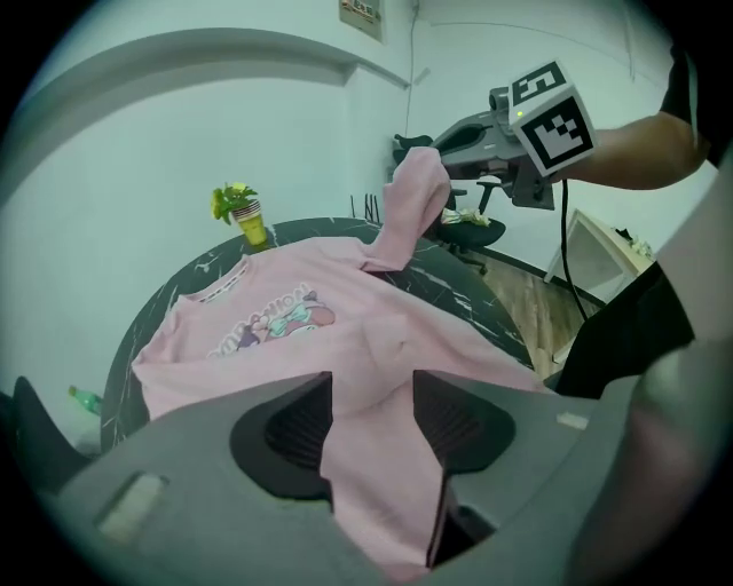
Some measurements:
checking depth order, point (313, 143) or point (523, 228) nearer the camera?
Point (313, 143).
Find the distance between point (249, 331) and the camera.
Roughly 0.210 m.
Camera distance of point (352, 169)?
Roughly 1.060 m.
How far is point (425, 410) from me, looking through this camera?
Roughly 0.079 m.
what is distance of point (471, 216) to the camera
Roughly 1.037 m.
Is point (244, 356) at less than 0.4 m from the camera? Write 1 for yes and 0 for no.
1
